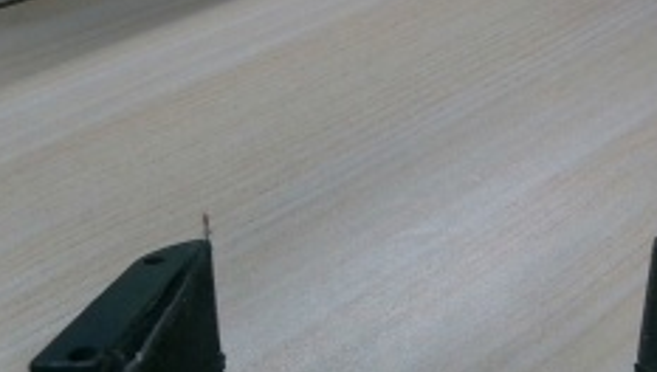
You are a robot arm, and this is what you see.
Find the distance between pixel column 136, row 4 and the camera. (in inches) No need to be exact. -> Around 8 inches.
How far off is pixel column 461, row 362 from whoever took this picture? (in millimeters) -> Around 128 millimeters.
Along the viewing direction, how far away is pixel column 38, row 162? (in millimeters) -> Around 162 millimeters.
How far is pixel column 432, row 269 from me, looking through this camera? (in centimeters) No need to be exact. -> Around 14 centimeters.
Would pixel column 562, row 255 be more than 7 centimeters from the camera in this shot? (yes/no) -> Yes.
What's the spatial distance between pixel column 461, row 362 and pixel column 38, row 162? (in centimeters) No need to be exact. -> Around 12 centimeters.
